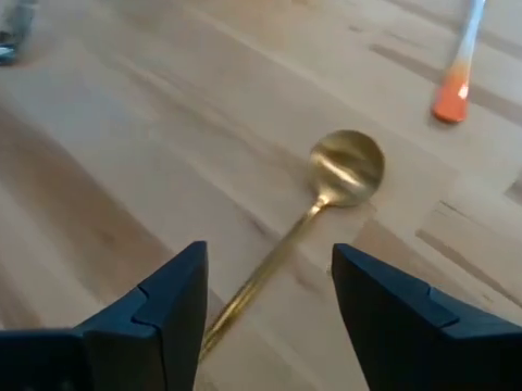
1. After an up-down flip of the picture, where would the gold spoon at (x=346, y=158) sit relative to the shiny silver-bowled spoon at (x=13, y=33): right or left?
Right
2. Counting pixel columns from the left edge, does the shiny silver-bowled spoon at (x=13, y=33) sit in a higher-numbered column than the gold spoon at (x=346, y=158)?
No
